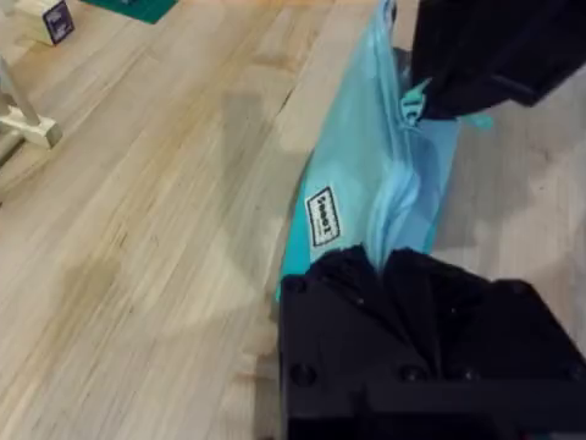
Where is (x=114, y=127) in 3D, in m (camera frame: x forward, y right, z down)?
(0.336, -0.137, -0.071)

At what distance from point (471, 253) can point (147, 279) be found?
0.212 metres

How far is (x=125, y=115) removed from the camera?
13.54 inches

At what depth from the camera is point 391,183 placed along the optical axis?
8.12 inches

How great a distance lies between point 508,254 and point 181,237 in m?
0.218

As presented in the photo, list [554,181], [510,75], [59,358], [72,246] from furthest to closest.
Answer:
1. [554,181]
2. [72,246]
3. [59,358]
4. [510,75]

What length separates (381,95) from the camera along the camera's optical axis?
226mm

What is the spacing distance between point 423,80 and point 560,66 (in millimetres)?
67

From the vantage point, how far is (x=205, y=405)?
0.234 metres

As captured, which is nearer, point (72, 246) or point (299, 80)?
point (72, 246)

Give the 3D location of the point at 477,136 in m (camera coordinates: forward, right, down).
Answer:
(0.365, 0.148, -0.067)

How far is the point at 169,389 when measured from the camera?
0.237 m

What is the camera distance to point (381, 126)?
21.8 cm

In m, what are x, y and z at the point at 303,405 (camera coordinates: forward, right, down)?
(0.098, 0.002, 0.041)

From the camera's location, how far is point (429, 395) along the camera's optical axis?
0.092 meters

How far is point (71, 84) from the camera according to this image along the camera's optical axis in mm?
358

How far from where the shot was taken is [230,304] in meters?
0.266

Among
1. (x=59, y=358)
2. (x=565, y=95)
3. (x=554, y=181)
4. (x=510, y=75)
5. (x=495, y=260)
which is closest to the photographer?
(x=510, y=75)

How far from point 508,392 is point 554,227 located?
26.8 centimetres

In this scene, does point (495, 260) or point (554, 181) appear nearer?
point (495, 260)

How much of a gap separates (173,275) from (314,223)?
0.326 ft

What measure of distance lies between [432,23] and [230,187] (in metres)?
0.166
